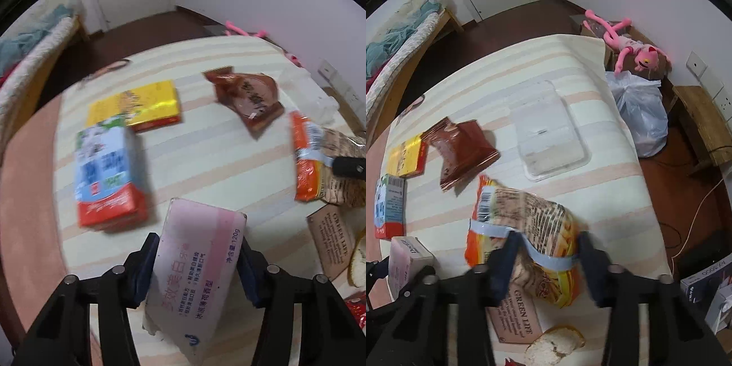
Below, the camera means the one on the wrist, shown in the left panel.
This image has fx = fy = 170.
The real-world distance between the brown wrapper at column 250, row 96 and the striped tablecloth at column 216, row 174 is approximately 3.3 in.
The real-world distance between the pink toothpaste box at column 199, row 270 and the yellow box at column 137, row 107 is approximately 6.4 in.
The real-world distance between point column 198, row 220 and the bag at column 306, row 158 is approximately 4.7 in.
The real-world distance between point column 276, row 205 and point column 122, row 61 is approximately 12.3 in.
